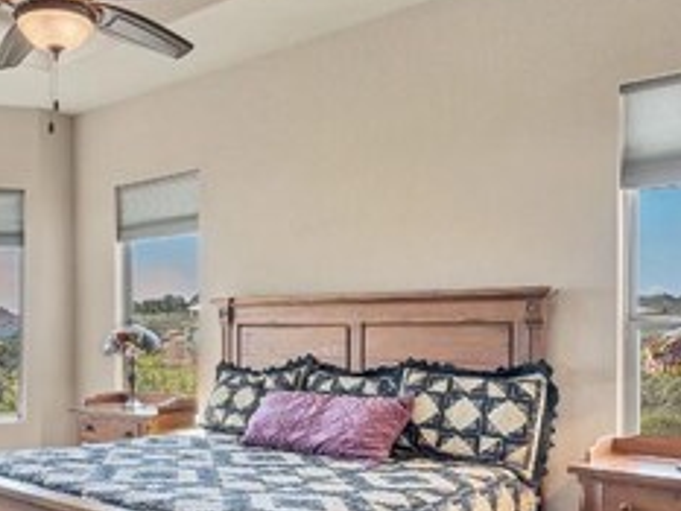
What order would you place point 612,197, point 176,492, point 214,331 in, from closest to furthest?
point 176,492 < point 612,197 < point 214,331

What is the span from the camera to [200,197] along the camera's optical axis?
5095mm

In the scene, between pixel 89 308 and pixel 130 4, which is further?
pixel 89 308

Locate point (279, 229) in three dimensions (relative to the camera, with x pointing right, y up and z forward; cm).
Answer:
(-39, 14, 471)

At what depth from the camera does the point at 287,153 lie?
4701 millimetres

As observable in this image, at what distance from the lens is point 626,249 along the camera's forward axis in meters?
3.79

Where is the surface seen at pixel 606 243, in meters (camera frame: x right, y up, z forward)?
(1.09, 0.03, 3.75)

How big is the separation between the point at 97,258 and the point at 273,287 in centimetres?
165

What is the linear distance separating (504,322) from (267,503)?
1.73 metres

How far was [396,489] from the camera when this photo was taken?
288 centimetres

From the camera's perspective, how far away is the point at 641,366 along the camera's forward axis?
12.1ft

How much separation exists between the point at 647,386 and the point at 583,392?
25 centimetres

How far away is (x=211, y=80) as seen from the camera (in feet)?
16.6

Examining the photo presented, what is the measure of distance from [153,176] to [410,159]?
75.5 inches

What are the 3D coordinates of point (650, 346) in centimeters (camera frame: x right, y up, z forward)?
(118, -38, 347)

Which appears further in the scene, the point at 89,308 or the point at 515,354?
the point at 89,308

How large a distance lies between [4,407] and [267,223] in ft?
7.98

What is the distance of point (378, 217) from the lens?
171 inches

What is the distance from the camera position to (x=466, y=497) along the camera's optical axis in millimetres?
3022

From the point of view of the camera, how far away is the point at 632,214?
380 centimetres

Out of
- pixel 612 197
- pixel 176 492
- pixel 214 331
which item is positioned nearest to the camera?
pixel 176 492

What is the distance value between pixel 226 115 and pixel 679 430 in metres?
2.98

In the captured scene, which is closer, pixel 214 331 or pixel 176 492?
pixel 176 492
